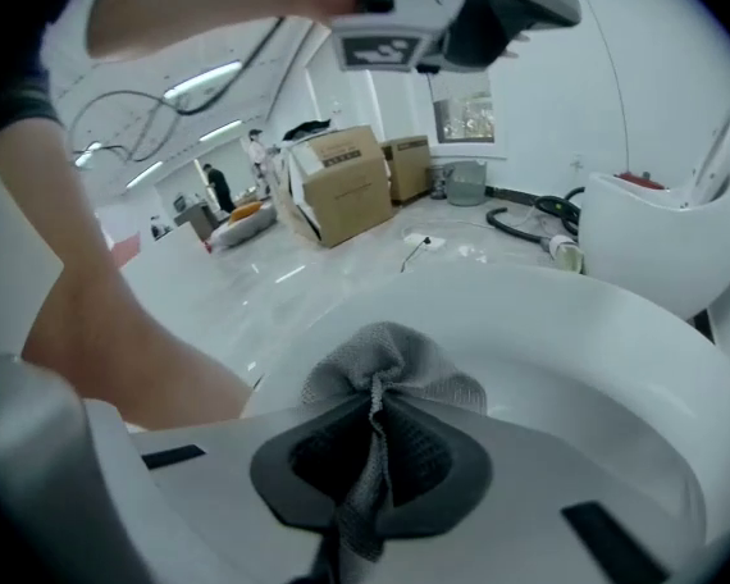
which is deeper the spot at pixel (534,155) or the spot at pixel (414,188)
The spot at pixel (414,188), it's more distant.
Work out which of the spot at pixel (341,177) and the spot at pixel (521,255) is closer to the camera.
It's the spot at pixel (521,255).
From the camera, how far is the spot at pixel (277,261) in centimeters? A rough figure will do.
Depth: 145 cm.
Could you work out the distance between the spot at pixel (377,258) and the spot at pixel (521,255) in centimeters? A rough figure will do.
Roughly 77 cm.
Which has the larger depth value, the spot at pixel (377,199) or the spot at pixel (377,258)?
The spot at pixel (377,199) is further.
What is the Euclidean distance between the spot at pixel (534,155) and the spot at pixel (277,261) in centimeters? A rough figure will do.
Around 213 cm, point to point.
